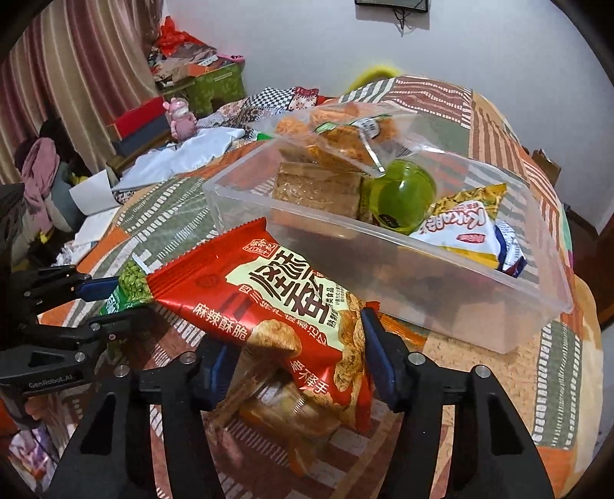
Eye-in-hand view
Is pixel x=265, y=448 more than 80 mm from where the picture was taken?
yes
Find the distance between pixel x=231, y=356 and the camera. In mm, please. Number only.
84
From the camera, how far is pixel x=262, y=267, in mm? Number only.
99
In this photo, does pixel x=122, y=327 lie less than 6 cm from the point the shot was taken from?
no
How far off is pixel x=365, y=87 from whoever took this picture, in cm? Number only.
45.8
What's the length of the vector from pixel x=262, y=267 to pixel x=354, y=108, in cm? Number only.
11.6
